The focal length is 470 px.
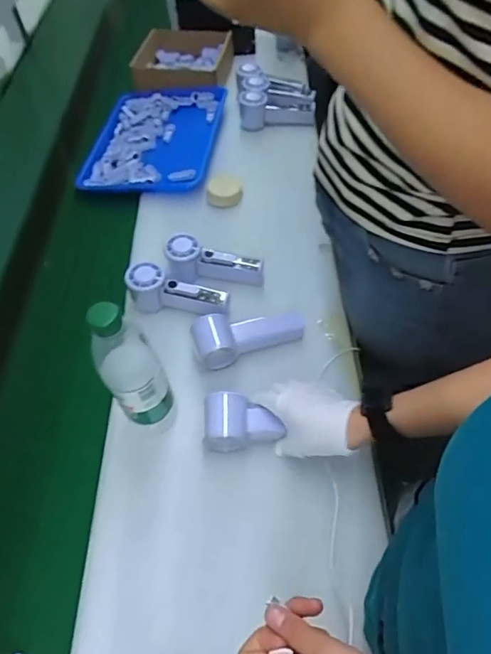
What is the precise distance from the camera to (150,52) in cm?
111.9

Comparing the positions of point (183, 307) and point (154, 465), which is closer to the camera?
point (154, 465)

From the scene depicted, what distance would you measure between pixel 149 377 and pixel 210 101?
2.462 ft

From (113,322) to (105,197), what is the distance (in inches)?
20.71

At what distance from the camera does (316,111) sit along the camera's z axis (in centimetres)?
97.7

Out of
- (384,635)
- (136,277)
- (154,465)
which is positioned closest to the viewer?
(384,635)

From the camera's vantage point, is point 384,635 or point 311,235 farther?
point 311,235

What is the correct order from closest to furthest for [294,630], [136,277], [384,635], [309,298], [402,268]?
[294,630] < [384,635] < [402,268] < [136,277] < [309,298]

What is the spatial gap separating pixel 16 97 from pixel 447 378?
1532mm

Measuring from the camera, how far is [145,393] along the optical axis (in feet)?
1.69

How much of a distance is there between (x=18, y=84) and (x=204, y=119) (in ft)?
2.59

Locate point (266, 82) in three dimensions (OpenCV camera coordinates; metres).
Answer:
(0.045, -0.523, 1.001)

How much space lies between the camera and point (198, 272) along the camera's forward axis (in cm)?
74.2

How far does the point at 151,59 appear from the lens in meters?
1.13

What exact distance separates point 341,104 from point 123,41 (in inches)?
45.50

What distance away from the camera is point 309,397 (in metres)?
0.54

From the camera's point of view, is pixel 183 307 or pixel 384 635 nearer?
pixel 384 635

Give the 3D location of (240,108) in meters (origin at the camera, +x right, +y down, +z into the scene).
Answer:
(-0.011, -0.453, 0.969)

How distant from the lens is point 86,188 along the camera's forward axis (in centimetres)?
88.0

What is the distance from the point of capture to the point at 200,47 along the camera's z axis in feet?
3.74

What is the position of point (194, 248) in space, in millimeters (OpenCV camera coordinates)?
(-78, -120, 715)

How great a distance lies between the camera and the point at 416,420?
442 millimetres

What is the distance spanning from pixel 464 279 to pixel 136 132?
0.79m
